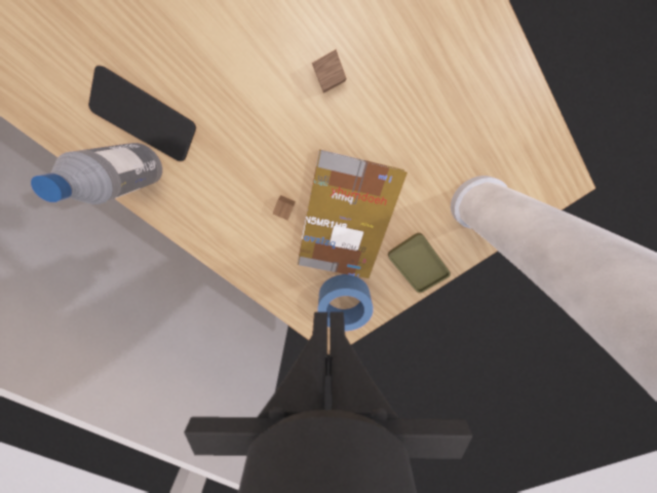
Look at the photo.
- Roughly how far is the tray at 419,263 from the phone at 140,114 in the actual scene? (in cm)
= 53
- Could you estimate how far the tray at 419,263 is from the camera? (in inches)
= 20
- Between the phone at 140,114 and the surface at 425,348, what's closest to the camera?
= phone at 140,114
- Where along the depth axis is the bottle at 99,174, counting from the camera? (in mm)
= 308
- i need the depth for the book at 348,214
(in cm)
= 43
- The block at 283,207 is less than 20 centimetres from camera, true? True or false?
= False.
